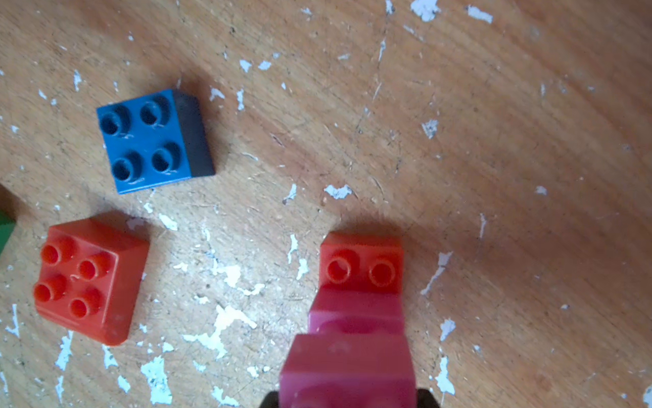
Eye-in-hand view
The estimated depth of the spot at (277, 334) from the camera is 15.8 centimeters.
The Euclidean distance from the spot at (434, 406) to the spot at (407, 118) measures 10.0 centimeters.
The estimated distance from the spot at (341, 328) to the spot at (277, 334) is 5.7 centimeters.
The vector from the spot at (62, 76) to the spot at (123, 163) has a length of 5.7 centimeters.
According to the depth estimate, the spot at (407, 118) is 13.9 centimeters from the camera.
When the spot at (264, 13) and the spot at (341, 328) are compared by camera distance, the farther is the spot at (264, 13).
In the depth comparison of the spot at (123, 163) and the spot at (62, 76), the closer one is the spot at (123, 163).
